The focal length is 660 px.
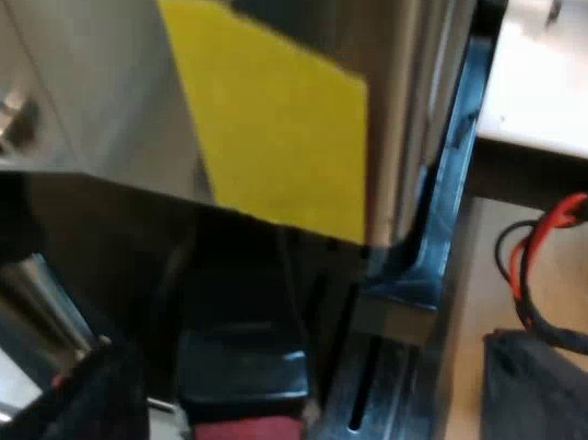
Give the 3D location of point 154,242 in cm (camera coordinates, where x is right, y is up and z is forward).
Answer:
(-5.9, -1.0, 27.9)

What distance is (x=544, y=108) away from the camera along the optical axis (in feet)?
0.55

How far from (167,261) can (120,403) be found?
193mm

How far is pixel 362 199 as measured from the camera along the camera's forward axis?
0.09m

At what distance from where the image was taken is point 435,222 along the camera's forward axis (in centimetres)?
15.7

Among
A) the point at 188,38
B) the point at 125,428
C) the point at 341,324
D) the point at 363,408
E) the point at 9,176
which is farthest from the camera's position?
the point at 341,324

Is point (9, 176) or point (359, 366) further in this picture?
point (359, 366)

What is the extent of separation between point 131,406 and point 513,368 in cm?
6.3

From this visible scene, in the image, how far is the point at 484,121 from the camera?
0.549 ft

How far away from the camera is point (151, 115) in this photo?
99 mm

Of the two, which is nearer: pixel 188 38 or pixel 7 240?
pixel 188 38

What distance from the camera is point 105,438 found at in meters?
0.10

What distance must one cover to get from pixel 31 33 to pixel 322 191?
4.7 centimetres

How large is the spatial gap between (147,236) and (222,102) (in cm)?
18.8

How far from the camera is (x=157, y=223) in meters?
0.28

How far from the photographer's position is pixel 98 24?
0.09m

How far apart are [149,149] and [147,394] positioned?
18.2 cm

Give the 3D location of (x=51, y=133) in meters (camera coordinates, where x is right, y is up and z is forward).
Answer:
(-0.040, 0.014, 0.110)

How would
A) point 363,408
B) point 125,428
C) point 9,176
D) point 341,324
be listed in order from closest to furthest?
1. point 125,428
2. point 9,176
3. point 363,408
4. point 341,324

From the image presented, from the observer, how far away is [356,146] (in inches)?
3.42

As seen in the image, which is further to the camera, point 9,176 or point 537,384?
point 9,176

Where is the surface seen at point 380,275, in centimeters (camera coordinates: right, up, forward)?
(2.0, -1.3, 15.2)
